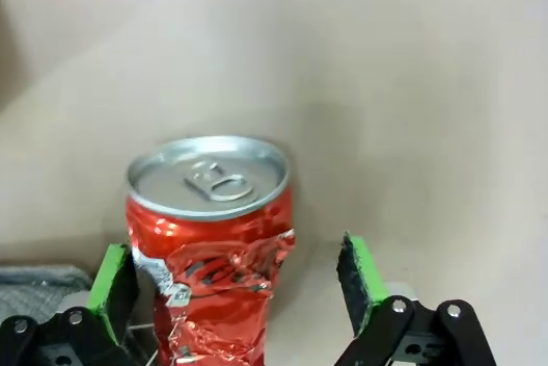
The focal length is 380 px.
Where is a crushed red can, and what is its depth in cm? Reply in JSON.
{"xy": [207, 250], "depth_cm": 11.1}
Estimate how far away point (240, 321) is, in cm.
13.2
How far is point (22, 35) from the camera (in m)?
0.131
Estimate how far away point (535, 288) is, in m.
0.166
